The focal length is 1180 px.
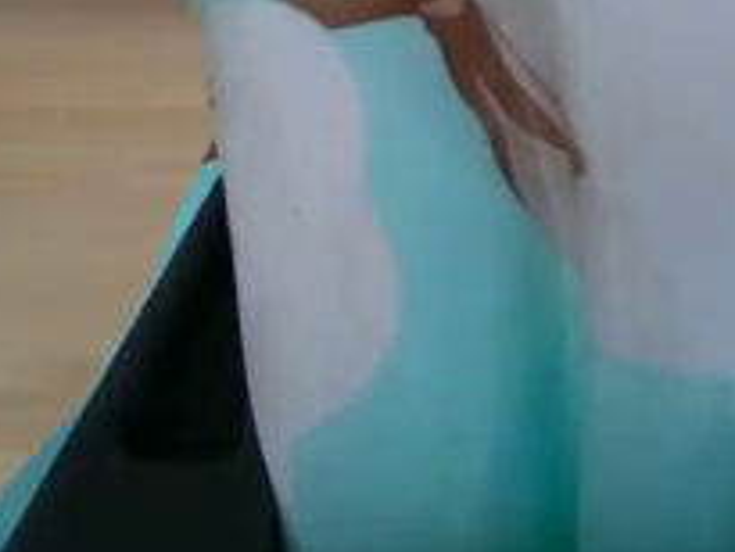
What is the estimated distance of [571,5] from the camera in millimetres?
67

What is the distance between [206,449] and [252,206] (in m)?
0.019

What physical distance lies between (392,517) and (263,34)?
3.3 cm

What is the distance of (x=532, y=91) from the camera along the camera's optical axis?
7.1 cm

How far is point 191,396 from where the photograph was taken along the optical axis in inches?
3.60

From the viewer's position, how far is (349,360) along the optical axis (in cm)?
7.8

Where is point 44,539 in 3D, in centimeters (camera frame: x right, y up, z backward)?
(-2.0, -1.7, -7.9)

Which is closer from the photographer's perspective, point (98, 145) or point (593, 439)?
point (593, 439)

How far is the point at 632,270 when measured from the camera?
0.071 m

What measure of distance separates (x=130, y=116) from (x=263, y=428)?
0.395 metres

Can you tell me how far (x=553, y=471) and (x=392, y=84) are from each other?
0.027m

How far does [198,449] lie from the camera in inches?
3.46

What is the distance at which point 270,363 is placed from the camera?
81mm

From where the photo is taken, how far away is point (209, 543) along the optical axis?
7.8 centimetres

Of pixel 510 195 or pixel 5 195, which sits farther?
pixel 5 195

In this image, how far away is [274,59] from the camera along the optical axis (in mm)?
77

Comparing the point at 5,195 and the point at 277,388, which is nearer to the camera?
the point at 277,388

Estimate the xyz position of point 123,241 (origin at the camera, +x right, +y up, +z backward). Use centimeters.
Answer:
(-7.9, 1.1, -39.6)

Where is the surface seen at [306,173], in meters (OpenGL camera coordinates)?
(-0.004, 0.007, -0.077)

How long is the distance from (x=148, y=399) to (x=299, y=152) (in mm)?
24

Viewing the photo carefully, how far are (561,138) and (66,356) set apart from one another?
0.303 m
